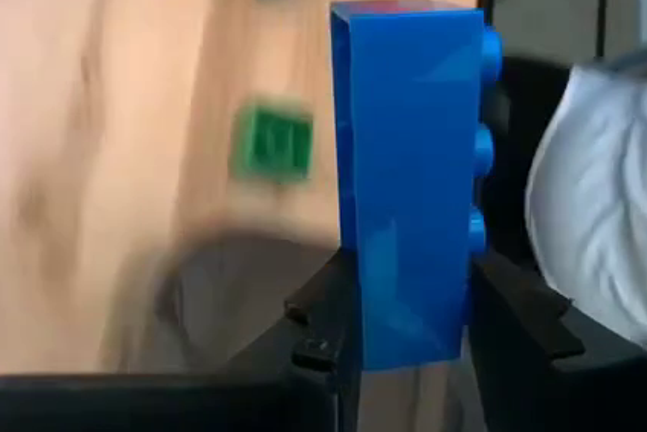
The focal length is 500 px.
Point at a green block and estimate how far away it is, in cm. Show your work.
Position in the image: (273, 144)
Edge pixels: (235, 141), (310, 146)
Size in the image = sqrt((310 - 235)^2 + (146 - 141)^2) = 75 px
Actual size: about 3.6 cm
Distance from the camera = focal length * actual size / size in the image = 500 * 3.6 / 75 = 24.0 cm
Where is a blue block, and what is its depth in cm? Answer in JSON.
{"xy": [415, 46], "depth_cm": 7.3}
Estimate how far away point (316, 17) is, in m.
0.274
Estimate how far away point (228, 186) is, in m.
0.239
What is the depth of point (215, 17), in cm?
23.9
